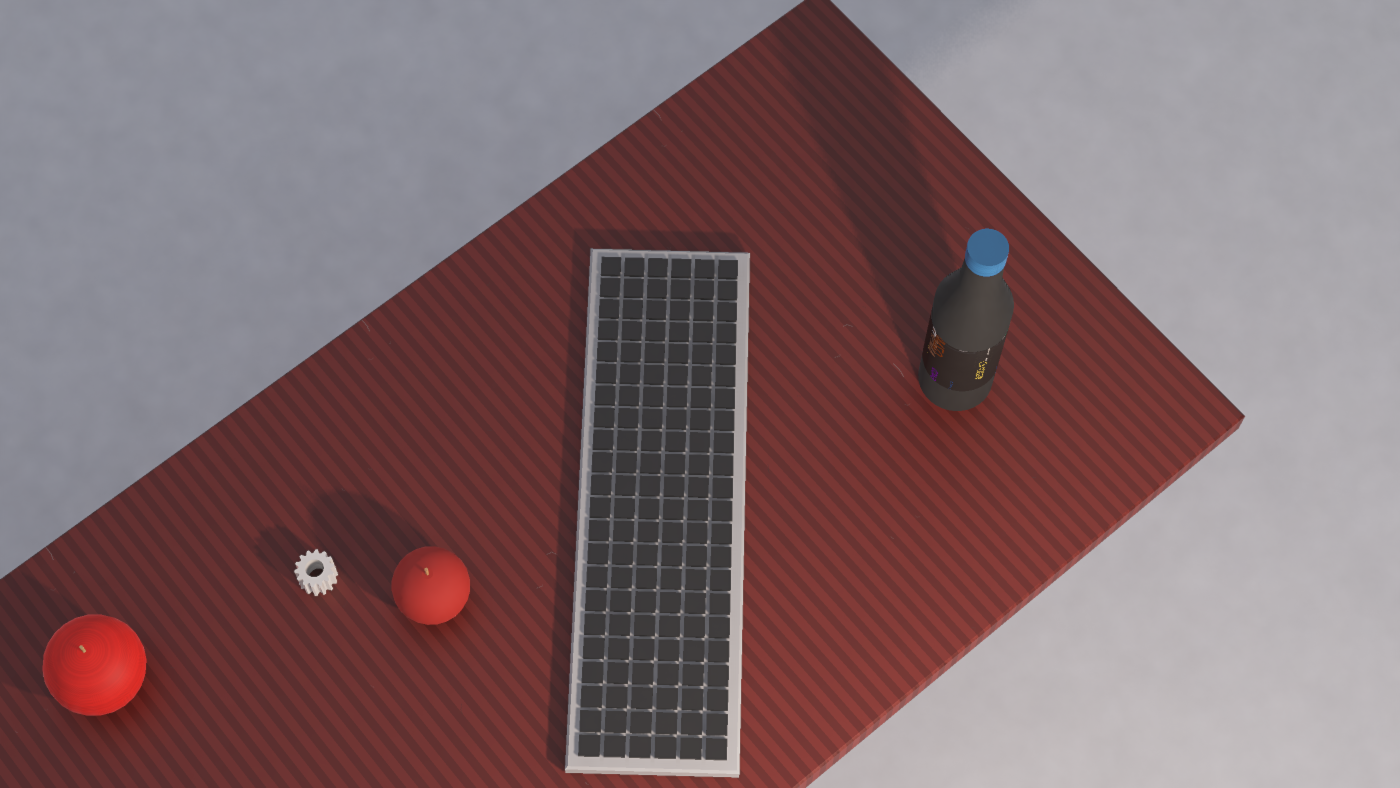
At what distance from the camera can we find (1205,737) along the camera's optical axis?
2.46 metres

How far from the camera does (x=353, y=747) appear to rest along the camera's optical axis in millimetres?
1834

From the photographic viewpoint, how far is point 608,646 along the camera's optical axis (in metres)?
1.85

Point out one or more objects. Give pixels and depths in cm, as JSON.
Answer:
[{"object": "keyboard", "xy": [661, 516], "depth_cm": 189.4}, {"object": "gear", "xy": [313, 564], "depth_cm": 188.1}]

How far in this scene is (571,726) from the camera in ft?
6.00

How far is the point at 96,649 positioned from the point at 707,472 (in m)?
0.48

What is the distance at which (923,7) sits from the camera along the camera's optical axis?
279.8 cm

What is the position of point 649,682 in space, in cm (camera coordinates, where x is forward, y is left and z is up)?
(183.8, 3.8, -21.8)

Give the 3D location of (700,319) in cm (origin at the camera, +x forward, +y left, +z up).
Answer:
(195.8, 0.0, 6.0)

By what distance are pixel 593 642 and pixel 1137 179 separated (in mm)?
1116

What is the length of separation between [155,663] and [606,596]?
1.141ft

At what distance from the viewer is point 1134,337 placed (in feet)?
6.47

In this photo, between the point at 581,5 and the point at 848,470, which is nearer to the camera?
the point at 848,470

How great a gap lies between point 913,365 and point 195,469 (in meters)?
0.58

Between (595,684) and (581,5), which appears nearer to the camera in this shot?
(595,684)

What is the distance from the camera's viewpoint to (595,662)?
1844mm

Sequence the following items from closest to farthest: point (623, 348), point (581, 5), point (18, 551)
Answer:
1. point (623, 348)
2. point (18, 551)
3. point (581, 5)

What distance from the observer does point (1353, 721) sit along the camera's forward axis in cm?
246.7
